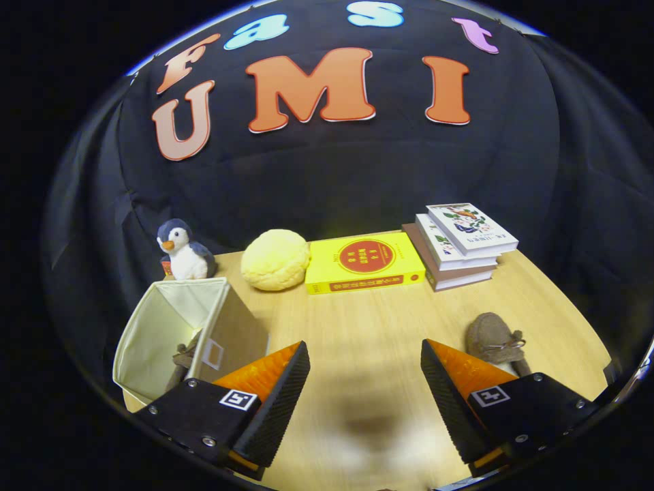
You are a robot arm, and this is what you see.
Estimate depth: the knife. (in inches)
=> I can't answer that: there isn't a knife in the photo.
How far away does pixel (333, 179) sit from the point where this was shot in inches?
=> 25.0 inches
Give the pixel coordinates of the light wooden counter.
=> (366, 328)
At which pixel can you see the plush penguin, and how far away, in inches?
=> (184, 251), 19.8 inches
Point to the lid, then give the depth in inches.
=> I can't tell, because I don't see any lid.
So how far is pixel (310, 226) from the yellow book at (364, 262) in inches?
=> 12.0 inches
Find the round yellow cushion. Give the pixel, then the depth in inches.
=> (276, 259), 17.6 inches
